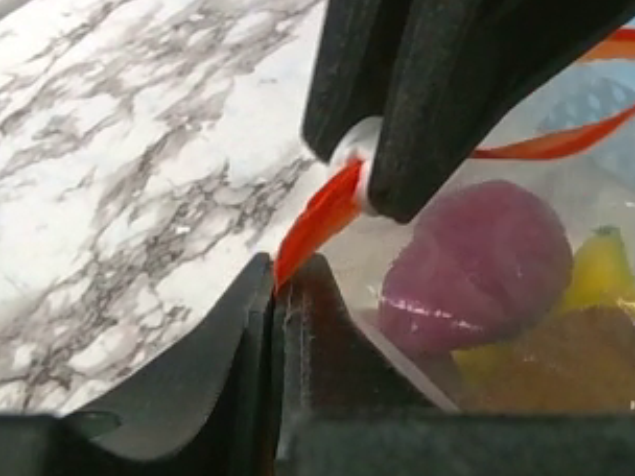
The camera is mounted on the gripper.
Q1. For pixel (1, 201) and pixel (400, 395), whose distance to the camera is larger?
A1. pixel (1, 201)

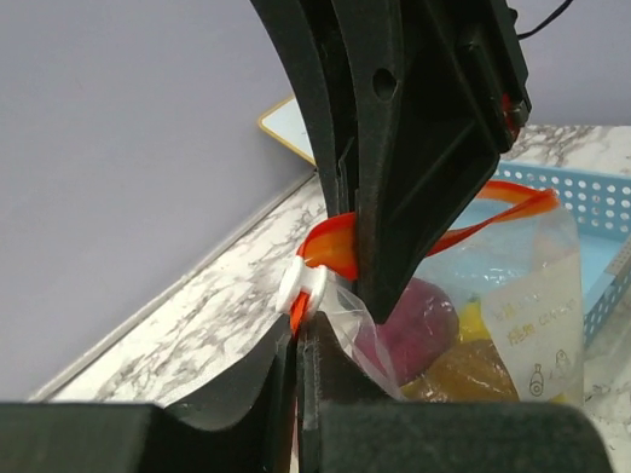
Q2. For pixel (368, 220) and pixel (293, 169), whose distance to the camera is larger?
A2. pixel (293, 169)

